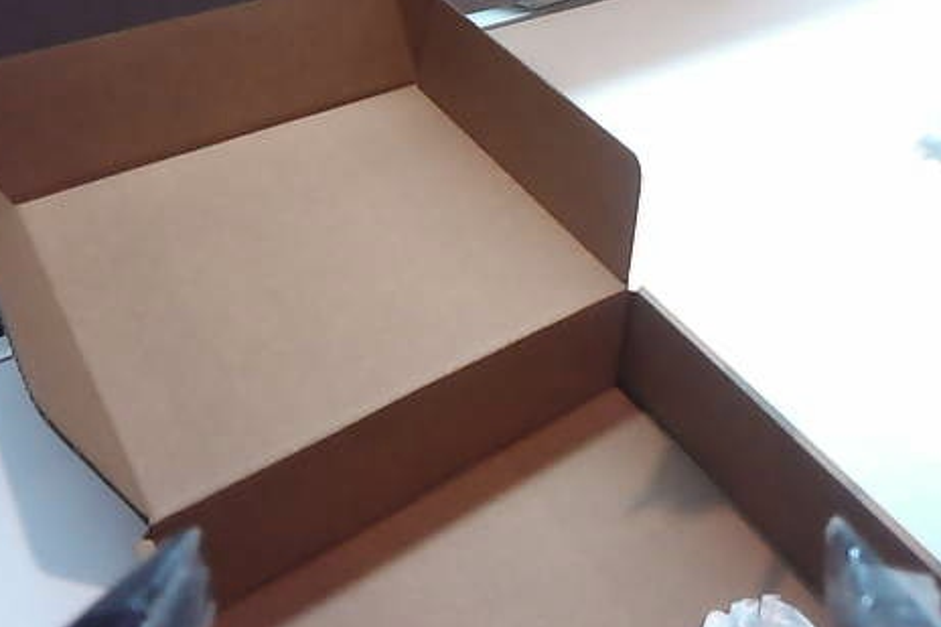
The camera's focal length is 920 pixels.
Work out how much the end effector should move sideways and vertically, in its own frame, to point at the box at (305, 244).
11.8 centimetres to the left, then 12.6 centimetres down

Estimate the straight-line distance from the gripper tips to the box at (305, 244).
about 31.4 centimetres

